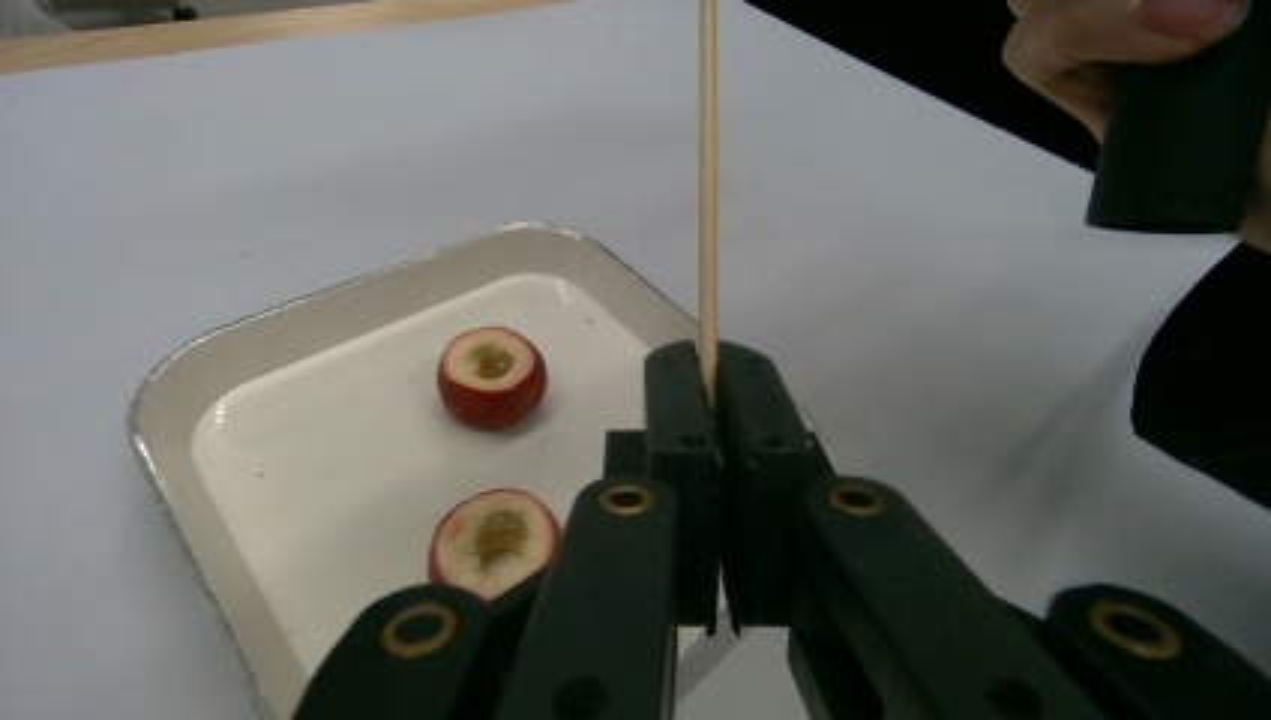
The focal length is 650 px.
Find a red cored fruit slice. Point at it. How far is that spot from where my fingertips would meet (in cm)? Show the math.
Where the fingertips would meet: pixel (691, 403), depth ≈ 11.4 cm
Red cored fruit slice: pixel (493, 370), depth ≈ 19.4 cm
Ahead = object depth - fingertip depth = 19.4 - 11.4 = 8.0 cm
Right of the fingertips ≈ -5.2 cm
Down from the fingertips ≈ -0.5 cm
Distance = √(ahead² + right² + down²) = √(8.0² + (-5.2)² + (-0.5)²) = 9.6 cm
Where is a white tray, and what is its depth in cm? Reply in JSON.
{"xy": [310, 460], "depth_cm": 17.9}
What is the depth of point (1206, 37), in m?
0.106
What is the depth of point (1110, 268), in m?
0.315
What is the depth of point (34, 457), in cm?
17.1
